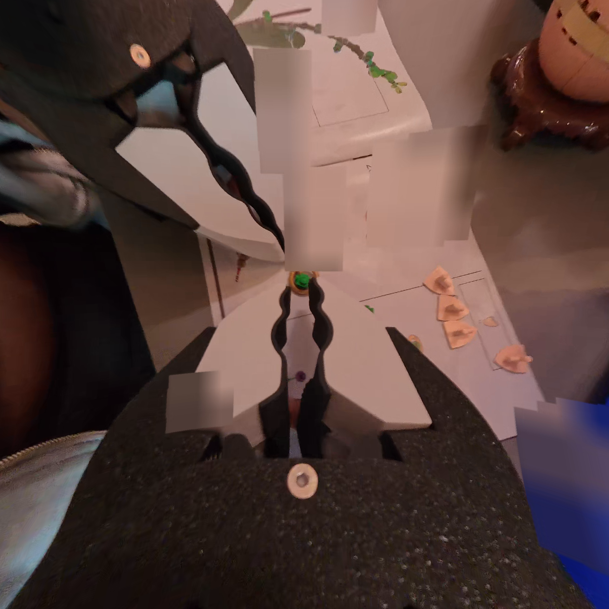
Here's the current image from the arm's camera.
**Question:** Where along the depth axis is the spot at pixel (40, 531), counting from the camera?
A. 15.0 centimeters
B. 29.7 centimeters
**Answer:** A

**Question:** What depth would a depth sensor at the camera report for the spot at pixel (218, 266)?
A. 16.5 centimeters
B. 3.7 centimeters
C. 6.1 centimeters
D. 10.0 centimeters
**Answer:** A

**Question:** The spot at pixel (266, 396) is how far from the camera?
A. 1.4 centimeters
B. 3.2 centimeters
C. 15.2 centimeters
D. 6.9 centimeters
**Answer:** D

